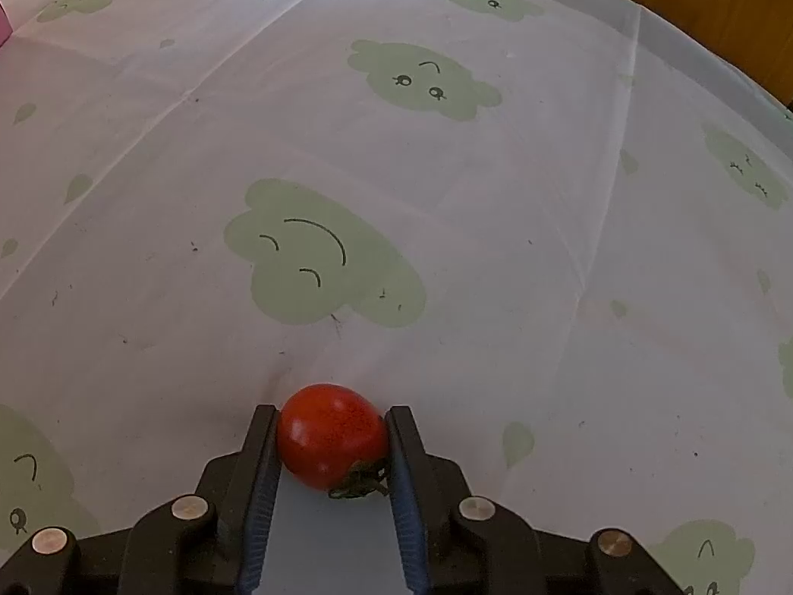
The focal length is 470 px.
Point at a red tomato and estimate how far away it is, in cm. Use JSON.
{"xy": [331, 434], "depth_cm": 10.3}
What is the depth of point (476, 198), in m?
0.156
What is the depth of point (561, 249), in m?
0.149
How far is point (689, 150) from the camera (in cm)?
17.3
